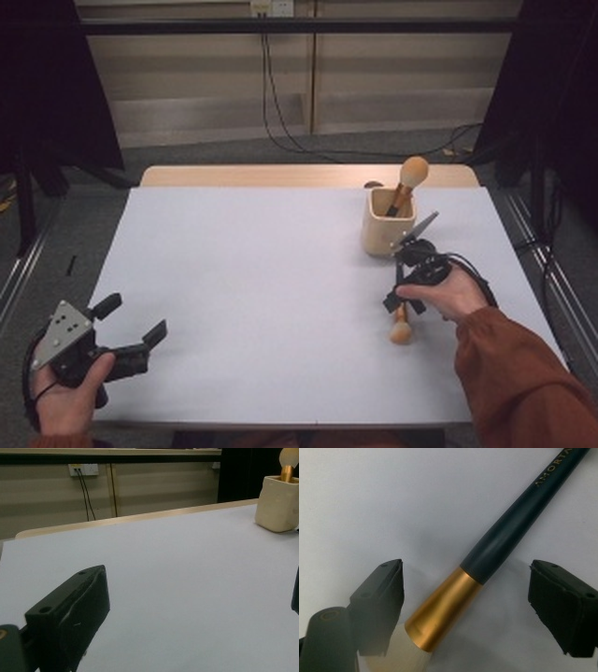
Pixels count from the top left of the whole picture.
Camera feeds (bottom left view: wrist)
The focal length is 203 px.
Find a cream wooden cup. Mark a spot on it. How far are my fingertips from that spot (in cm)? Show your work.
Where the fingertips would meet: pixel (197, 573), depth: about 11.4 cm
Cream wooden cup: pixel (282, 504), depth: about 42.2 cm
Forward = object depth - fingertip depth = 42.2 - 11.4 = 30.8 cm
Right of the fingertips: about 20.6 cm
Down from the fingertips: about -12.4 cm
Total distance = sqrt(forward^2 + right^2 + down^2) = sqrt(30.8^2 + 20.6^2 + (-12.4)^2) = 39.1 cm
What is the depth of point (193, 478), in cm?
177.4
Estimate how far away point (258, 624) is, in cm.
23.5
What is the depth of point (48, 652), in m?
0.06
